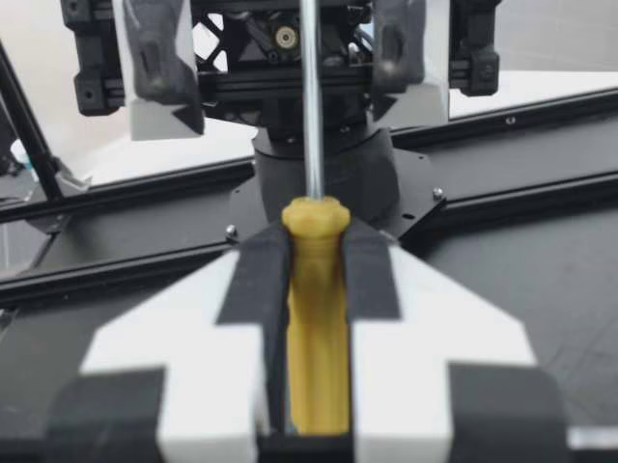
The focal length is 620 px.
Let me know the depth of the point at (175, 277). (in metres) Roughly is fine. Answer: 0.57
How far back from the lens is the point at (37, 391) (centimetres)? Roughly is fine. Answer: 47
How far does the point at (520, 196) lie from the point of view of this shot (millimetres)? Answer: 557
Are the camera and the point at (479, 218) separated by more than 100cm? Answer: No
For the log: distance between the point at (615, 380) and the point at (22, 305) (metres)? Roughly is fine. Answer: 0.50
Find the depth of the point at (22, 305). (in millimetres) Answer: 575
